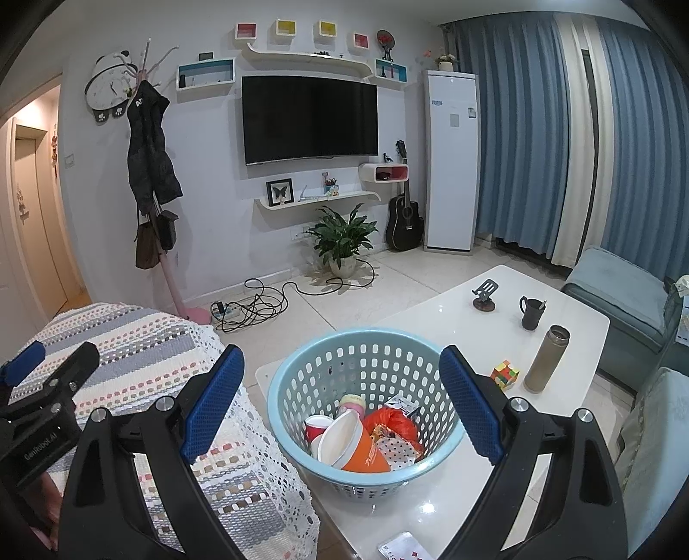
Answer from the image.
Q: Let me know the depth of the white coffee table @ (x=439, y=496). In millimetres, please. No need to be exact. Leave out the unit.
A: 338
Q: Now find how far the small red cup @ (x=315, y=429) is from the light-blue perforated basket @ (x=302, y=371). In millimetres, please. No need to be exact. Leave out the unit.
A: 105
Q: Estimate how far from the lens the orange paper cup @ (x=366, y=457) is. In millimetres, please. No need to be exact. Leave out the unit.
A: 284
Q: What depth does the camera see the polka-dot wrapper @ (x=401, y=450) at, in millimetres? No need to be exact. Leave out the unit.
A: 337
Q: Which has the larger distance to the camera, the spot at pixel (x=227, y=291) or the crumpled red-orange plastic bag @ (x=394, y=424)?
A: spot at pixel (x=227, y=291)
